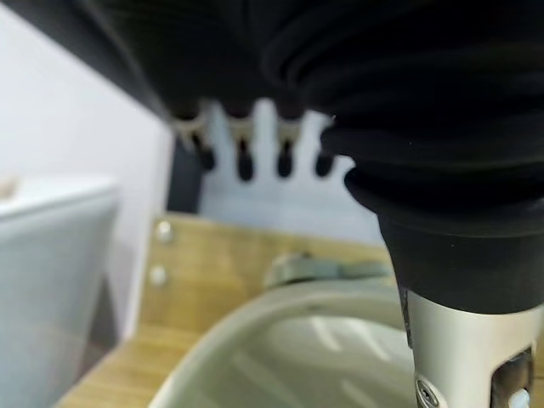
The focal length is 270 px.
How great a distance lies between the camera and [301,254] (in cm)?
22.5

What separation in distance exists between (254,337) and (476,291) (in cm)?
12.2

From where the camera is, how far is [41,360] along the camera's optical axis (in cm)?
40.7

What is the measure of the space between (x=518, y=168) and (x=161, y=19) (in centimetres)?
8.5

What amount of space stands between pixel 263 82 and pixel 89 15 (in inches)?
4.15

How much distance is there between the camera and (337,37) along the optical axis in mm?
54

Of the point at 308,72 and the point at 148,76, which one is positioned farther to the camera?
the point at 148,76

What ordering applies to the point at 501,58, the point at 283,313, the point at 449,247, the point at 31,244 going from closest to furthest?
the point at 501,58, the point at 449,247, the point at 283,313, the point at 31,244

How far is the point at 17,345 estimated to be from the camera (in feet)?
1.18

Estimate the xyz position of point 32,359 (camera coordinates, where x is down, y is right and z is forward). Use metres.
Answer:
(0.207, -0.363, 0.391)

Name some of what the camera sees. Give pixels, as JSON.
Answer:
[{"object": "slipper", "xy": [299, 269]}]

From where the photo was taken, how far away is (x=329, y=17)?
52mm

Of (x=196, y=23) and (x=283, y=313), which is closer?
(x=196, y=23)

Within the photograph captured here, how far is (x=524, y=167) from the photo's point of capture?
4.9 cm

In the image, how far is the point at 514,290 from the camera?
6.2 cm

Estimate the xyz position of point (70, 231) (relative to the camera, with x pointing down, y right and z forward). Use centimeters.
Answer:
(1.9, -31.8, 41.0)

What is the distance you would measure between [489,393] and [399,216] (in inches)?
2.34

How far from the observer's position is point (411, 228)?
2.51 inches
